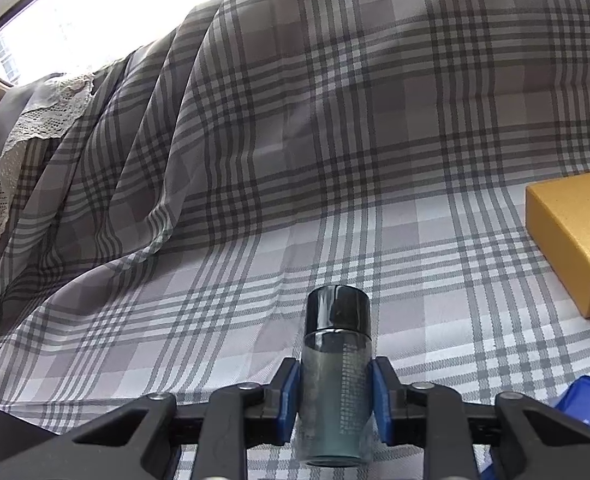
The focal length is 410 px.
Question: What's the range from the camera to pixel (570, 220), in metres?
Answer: 0.183 m.

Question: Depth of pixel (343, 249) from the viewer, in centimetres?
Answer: 28.3 cm.

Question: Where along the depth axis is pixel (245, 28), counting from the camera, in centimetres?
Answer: 29.6 cm.

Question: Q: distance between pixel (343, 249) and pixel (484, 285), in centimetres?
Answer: 10.4 cm.

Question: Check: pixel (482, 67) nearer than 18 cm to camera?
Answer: No.

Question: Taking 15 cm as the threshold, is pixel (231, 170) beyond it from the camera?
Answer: Yes.

